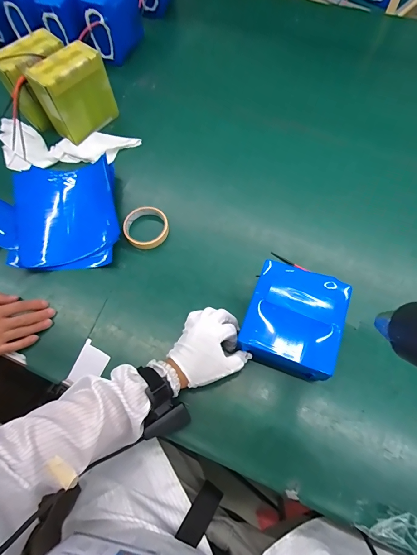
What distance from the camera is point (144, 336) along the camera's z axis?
20.32 inches

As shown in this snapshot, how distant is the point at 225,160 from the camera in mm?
675

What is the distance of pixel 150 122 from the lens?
0.73m

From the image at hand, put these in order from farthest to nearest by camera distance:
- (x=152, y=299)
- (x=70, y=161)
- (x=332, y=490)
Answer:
1. (x=70, y=161)
2. (x=152, y=299)
3. (x=332, y=490)

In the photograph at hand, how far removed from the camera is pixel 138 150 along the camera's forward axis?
688 mm

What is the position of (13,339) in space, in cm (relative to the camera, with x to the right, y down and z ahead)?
(-32.3, 10.3, 50.7)

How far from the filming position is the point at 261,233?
0.61 m

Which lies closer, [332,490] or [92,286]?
[332,490]

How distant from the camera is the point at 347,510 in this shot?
411mm

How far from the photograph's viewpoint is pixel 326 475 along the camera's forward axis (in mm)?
432

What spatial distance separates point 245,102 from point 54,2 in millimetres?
500

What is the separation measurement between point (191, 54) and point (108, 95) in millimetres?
272

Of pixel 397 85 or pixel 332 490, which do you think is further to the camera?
pixel 397 85

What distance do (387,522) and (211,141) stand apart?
73.2 cm

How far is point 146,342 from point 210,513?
0.26 meters

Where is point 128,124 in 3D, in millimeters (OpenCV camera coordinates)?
(-193, -367, 731)

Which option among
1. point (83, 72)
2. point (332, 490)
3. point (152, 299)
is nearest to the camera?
point (332, 490)

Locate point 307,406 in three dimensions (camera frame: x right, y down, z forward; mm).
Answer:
(153, 199, 470)

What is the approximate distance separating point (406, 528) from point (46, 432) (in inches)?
18.51

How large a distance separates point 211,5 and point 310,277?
872 millimetres

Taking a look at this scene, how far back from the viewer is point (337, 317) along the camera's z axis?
1.464 feet

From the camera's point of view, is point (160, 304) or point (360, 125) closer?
point (160, 304)

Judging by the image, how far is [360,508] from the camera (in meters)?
0.41
